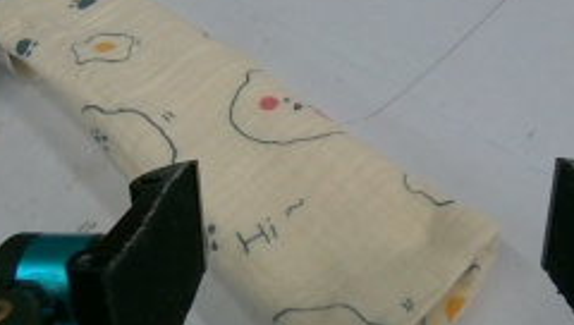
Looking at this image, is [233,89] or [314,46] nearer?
[233,89]

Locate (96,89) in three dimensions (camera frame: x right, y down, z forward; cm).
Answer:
(-8.0, -3.1, 22.7)

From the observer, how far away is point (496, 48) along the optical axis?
228 mm

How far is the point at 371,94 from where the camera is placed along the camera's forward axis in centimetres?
22.9

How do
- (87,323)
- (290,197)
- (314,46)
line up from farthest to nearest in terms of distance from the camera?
1. (314,46)
2. (290,197)
3. (87,323)

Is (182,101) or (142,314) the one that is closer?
(142,314)

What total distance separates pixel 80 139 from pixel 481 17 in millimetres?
200

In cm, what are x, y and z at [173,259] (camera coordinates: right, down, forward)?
(-1.9, 1.6, 8.8)

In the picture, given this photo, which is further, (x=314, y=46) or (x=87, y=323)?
(x=314, y=46)

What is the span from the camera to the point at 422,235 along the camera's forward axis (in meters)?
0.161

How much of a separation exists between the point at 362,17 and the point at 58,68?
5.76 inches

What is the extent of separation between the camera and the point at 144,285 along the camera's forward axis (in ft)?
0.253

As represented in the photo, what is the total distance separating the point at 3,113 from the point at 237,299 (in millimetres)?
179

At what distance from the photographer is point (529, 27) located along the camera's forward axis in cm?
23.1

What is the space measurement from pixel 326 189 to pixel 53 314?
11.5cm

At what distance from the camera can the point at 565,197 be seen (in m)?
0.094

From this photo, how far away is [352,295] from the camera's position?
0.481 feet

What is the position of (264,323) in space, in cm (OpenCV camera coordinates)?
(-0.7, 5.6, 17.9)

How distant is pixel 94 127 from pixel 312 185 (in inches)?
4.10

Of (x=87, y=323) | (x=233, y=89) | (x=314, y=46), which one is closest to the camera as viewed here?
(x=87, y=323)

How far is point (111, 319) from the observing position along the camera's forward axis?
0.068 meters

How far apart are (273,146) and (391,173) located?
0.145 ft

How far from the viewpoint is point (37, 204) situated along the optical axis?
23.8 cm
